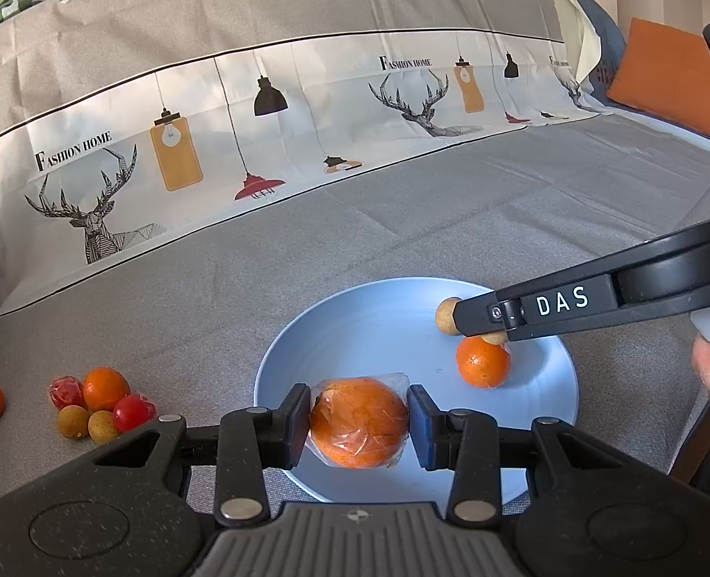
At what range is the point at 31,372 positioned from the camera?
11.39 inches

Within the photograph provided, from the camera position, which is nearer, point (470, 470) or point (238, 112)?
point (470, 470)

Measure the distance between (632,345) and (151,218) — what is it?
0.597 metres

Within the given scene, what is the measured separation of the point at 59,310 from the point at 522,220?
0.552 metres

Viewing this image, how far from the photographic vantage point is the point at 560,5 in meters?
0.871

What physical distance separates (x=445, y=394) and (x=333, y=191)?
36.8cm

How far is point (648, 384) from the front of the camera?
0.223 metres

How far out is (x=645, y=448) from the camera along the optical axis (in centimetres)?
18.6

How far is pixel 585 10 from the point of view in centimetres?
91.1

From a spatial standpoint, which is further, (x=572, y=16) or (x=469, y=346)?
(x=572, y=16)

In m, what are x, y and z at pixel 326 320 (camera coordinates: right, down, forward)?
(-0.021, 0.024, 0.294)

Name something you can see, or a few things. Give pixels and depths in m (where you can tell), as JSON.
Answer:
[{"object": "orange cushion", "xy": [676, 80]}, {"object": "blue plate", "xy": [372, 315], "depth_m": 0.307}]

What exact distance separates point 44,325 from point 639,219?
0.734 metres

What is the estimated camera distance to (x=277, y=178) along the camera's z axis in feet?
1.963

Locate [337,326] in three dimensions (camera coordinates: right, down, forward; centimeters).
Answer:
(-1.3, 2.8, 29.7)

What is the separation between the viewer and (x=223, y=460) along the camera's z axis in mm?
74

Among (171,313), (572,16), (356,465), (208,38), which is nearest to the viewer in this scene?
(356,465)

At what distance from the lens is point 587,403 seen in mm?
223
